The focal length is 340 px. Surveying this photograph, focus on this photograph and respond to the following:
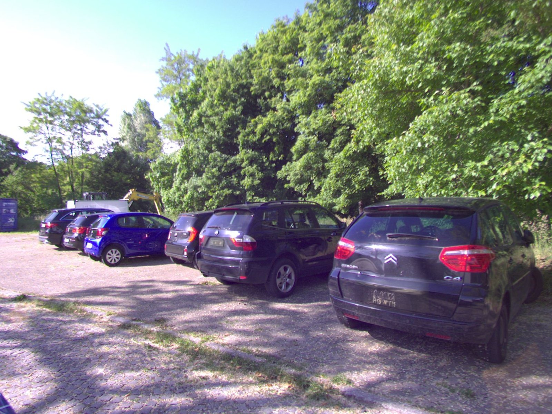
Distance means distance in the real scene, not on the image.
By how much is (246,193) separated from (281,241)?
77.9 feet

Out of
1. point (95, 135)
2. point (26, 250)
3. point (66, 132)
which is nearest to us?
point (26, 250)

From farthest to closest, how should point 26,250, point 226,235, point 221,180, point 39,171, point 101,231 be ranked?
point 39,171, point 221,180, point 26,250, point 101,231, point 226,235

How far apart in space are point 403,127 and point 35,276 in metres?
12.4

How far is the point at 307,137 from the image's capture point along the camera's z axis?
23.6 m

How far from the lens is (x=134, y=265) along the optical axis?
31.8 ft

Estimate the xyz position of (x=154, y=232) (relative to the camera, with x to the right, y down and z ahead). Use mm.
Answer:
(-3627, 745, 9949)

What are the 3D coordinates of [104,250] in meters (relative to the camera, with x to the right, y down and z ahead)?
(-4.75, 1.17, 9.19)

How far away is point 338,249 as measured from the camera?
4283 millimetres

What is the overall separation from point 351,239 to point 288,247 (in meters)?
2.13

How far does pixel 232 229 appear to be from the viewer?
18.6ft

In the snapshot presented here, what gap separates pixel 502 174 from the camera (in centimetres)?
1137

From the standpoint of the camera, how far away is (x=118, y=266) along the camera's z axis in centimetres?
937

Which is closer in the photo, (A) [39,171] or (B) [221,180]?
(B) [221,180]

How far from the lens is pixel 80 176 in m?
40.0

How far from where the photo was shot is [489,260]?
3.34 m

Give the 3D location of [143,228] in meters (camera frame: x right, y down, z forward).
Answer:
(-3.89, 0.62, 9.79)

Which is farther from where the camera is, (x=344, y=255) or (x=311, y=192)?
(x=311, y=192)

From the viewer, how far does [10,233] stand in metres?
25.2

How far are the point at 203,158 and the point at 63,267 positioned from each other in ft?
58.2

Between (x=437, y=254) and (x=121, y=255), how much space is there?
8295 mm

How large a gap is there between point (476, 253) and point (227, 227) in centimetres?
376

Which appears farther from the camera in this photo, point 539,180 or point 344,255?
point 539,180
